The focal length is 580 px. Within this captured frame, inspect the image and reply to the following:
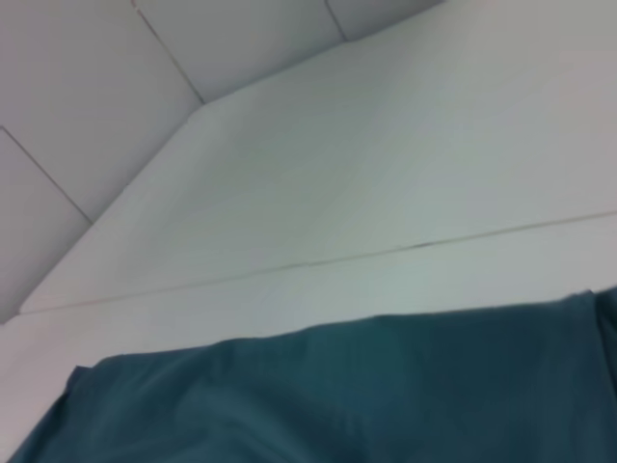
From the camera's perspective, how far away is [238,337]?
1.711ft

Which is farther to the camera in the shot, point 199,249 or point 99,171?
point 99,171

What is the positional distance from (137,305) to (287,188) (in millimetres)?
225

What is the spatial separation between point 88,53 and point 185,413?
83.8 cm

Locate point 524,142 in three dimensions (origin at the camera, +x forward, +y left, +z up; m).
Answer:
(0.517, -0.185, 0.080)

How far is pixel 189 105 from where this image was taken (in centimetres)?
127.3

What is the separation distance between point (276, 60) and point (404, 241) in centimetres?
74.8

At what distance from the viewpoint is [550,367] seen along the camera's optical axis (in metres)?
0.32

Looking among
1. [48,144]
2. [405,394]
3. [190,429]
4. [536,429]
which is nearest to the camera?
[536,429]

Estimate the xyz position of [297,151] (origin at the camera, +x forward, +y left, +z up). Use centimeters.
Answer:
(78.8, 2.2, 11.0)

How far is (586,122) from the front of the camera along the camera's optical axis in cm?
49.1

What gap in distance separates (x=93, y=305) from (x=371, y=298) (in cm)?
45.3

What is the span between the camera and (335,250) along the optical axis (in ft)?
1.80

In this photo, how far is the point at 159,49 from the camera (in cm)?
121.8

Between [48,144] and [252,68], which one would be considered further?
[252,68]

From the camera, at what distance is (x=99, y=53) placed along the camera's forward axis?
3.633 feet

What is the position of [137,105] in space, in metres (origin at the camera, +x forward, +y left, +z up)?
(1.169, 0.351, 0.254)

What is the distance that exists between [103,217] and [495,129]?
29.00 inches

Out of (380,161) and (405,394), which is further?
(380,161)

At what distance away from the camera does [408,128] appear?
0.66 m

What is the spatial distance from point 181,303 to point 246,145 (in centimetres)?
36.4

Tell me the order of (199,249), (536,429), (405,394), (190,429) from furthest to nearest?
1. (199,249)
2. (190,429)
3. (405,394)
4. (536,429)

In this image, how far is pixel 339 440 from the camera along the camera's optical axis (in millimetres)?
366
